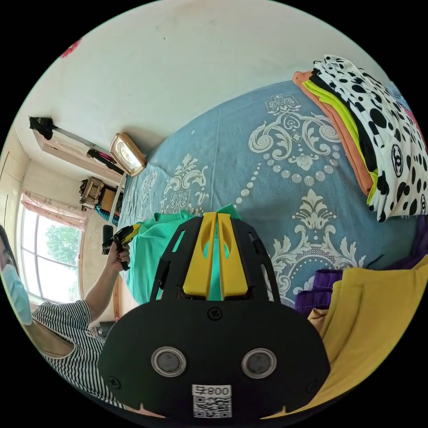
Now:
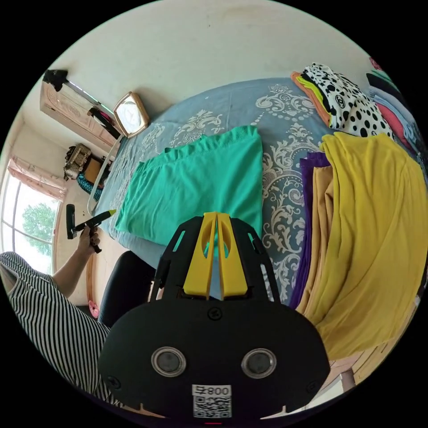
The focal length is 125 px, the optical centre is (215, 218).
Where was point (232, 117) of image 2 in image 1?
[218, 174]
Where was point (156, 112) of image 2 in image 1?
[151, 148]
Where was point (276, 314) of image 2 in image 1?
on the gripper
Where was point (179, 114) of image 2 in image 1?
[168, 157]
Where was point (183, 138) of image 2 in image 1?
[171, 201]
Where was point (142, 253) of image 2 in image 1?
hidden
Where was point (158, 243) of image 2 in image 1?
hidden
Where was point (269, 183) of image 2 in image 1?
hidden
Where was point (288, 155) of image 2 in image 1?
[287, 270]
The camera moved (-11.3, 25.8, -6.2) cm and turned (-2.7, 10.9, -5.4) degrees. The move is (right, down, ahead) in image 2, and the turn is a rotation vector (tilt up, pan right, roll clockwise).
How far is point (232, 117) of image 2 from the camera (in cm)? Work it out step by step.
In image 1: (218, 174)
Lens distortion: too large to triangulate
Depth ≈ 41.0 cm
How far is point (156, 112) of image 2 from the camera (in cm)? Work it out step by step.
In image 1: (151, 148)
Lens distortion: too large to triangulate
Depth ≈ 80.3 cm
